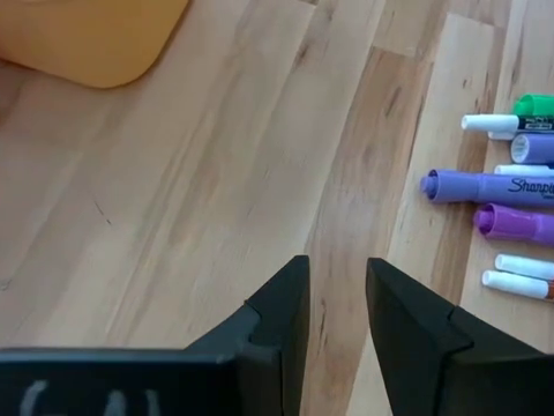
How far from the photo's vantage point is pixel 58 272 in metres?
0.197

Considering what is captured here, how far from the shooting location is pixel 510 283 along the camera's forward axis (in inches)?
7.28

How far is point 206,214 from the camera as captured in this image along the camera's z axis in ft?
0.679

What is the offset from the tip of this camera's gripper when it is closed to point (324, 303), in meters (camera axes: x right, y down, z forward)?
(0.005, 0.029, 0.082)

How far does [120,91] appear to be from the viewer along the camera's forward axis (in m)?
0.232

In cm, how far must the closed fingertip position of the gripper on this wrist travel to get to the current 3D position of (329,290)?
8.8

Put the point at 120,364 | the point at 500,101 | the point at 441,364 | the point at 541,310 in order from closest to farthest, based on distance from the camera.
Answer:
the point at 120,364 < the point at 441,364 < the point at 541,310 < the point at 500,101

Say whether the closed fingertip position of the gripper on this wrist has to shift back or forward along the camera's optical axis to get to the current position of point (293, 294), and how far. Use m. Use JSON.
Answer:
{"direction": "back", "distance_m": 0.029}

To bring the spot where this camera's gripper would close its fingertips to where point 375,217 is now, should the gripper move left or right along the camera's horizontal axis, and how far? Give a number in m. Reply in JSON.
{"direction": "right", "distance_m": 0.035}

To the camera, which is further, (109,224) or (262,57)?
(262,57)

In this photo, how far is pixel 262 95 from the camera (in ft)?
0.761

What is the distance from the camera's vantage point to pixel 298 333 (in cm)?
7.2

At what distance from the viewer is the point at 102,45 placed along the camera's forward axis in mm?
191

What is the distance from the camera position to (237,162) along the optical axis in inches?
8.54

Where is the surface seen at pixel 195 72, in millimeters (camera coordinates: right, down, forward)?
(-50, -84, 238)

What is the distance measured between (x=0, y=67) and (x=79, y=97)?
52 mm

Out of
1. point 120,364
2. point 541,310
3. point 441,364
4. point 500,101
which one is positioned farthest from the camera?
point 500,101

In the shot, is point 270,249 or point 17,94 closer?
point 270,249

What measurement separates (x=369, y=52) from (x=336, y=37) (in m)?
0.025

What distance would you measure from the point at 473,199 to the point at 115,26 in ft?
0.666

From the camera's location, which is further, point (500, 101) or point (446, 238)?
point (500, 101)

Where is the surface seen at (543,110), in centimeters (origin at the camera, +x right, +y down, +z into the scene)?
(15.8, -5.8, 20.8)

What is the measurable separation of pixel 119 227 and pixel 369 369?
0.485 feet

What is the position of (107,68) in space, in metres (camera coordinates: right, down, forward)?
(-0.090, -0.074, 0.208)

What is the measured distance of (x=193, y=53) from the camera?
0.243m

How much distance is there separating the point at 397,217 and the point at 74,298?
0.172m

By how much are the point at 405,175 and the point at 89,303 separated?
7.14 inches
